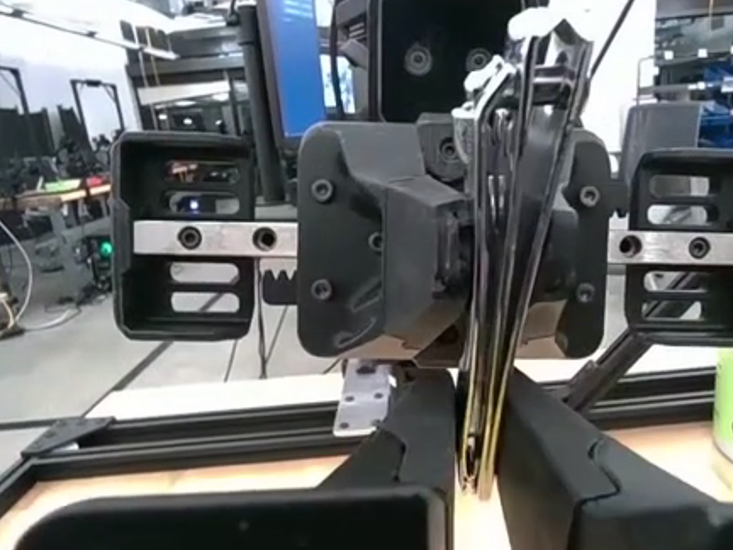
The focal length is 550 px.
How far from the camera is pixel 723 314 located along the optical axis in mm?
153

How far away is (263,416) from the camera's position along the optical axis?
564mm

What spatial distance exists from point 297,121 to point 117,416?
2.119ft

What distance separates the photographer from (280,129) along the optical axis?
3.458 feet

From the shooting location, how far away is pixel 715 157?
14.8cm

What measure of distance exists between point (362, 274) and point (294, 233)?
0.026 metres

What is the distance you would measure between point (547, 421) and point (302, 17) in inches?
42.65

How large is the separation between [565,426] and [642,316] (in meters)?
0.100

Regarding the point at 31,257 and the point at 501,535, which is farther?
the point at 31,257

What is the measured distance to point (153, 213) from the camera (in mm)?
160

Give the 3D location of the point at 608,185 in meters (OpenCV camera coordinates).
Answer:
(0.061, -0.023, 0.134)

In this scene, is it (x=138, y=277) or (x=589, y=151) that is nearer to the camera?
(x=589, y=151)

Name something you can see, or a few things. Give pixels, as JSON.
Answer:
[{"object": "toiletry", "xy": [491, 231]}]

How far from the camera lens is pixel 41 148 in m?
4.918

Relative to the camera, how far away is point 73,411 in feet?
8.712

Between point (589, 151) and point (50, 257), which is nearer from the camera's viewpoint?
point (589, 151)

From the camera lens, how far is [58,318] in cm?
415.7

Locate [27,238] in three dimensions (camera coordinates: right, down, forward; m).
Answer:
(-2.553, -0.275, 4.434)
